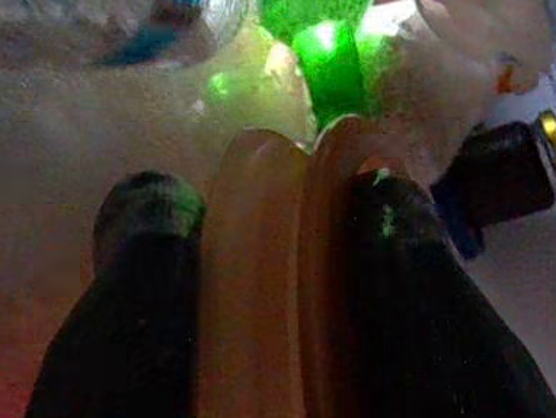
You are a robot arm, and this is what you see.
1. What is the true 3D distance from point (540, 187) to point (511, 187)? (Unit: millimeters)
about 18 mm
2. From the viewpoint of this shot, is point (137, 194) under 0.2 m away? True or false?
true
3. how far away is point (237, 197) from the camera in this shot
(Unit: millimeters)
about 85 mm
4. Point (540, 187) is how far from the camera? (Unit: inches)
about 16.7 in
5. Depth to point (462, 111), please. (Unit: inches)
about 14.3 in
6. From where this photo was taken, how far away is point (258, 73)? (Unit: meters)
about 0.362 m
